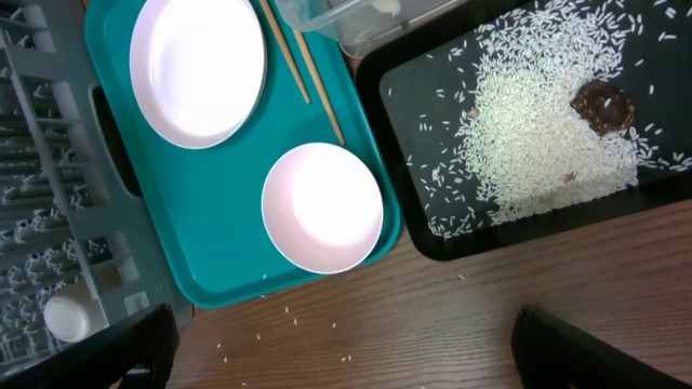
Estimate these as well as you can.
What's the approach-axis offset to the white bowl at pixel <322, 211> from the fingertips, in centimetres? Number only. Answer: 25.1
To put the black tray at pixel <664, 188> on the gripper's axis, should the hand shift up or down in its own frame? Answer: down
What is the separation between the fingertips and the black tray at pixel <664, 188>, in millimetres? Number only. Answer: 290
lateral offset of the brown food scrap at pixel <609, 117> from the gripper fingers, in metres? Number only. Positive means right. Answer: 0.202
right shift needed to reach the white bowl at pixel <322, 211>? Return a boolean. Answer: False
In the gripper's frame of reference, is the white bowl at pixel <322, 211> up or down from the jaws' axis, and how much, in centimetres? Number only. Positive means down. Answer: 9.7
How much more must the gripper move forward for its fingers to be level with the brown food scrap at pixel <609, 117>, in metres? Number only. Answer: 0.196
